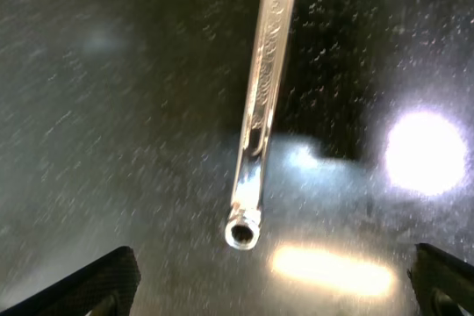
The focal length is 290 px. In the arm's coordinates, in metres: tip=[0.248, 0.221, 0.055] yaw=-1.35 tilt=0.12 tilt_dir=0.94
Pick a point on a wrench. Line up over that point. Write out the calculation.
Wrench: at (259, 123)
Spot straight below the gripper: (281, 194)
Offset right in the image ≈ -0.010 m
Offset up in the image ≈ 0.038 m
Image right, in the arm's axes = (cos(yaw), sin(yaw)) = (cos(-1.35), sin(-1.35)) = (0.219, -0.976)
Image up, in the arm's axes = (-sin(yaw), cos(yaw)) = (0.976, 0.219)
Move = offset right × image right + offset up × image up = -0.010 × (0.219, -0.976) + 0.038 × (0.976, 0.219) = (0.035, 0.018) m
New position = tip + move = (0.248, 0.221) + (0.035, 0.018) = (0.283, 0.239) m
Length of the move = √(0.035² + 0.018²) = 0.039 m
Lined up to begin with (within 0.02 m)? 0.039 ≥ 0.02, so no
